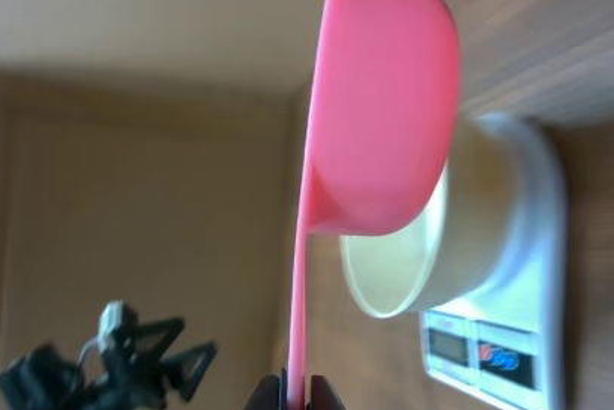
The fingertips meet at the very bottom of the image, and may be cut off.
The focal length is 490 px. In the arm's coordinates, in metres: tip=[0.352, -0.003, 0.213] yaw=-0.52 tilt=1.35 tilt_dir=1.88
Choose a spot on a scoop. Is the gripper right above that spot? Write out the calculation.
Scoop: pixel (385, 116)
Where the gripper would land: right of the picture
Gap right in the picture ≈ 0.010 m (as if seen from straight overhead; perspective puts the point's pixel left of the landing spot)
Gap up in the picture ≈ 0.059 m
Picture right, in the arm's axes = (cos(yaw), sin(yaw)) = (cos(-0.52), sin(-0.52)) = (0.868, -0.497)
Picture up, in the arm's axes = (-sin(yaw), cos(yaw)) = (0.497, 0.868)
Move = gap right × picture right + gap up × picture up = 0.010 × (0.868, -0.497) + 0.059 × (0.497, 0.868) = (0.038, 0.046) m
Target = tip + move = (0.352, -0.003) + (0.038, 0.046) = (0.390, 0.043) m
Distance to move = √(0.038² + 0.046²) = 0.060 m
Lined up (within 0.02 m)? 0.060 ≥ 0.02, so no
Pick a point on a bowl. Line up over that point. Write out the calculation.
Bowl: pixel (400, 265)
Where the gripper would land: right of the picture
Gap right in the picture ≈ -0.274 m
Gap up in the picture ≈ 0.092 m
Picture right, in the arm's axes = (cos(yaw), sin(yaw)) = (cos(-0.52), sin(-0.52)) = (0.868, -0.497)
Picture up, in the arm's axes = (-sin(yaw), cos(yaw)) = (0.497, 0.868)
Move = gap right × picture right + gap up × picture up = -0.274 × (0.868, -0.497) + 0.092 × (0.497, 0.868) = (-0.192, 0.216) m
Target = tip + move = (0.352, -0.003) + (-0.192, 0.216) = (0.160, 0.213) m
Distance to move = √((-0.192)² + 0.216²) = 0.289 m
Lined up before moving (within 0.02 m)? 0.289 ≥ 0.02, so no
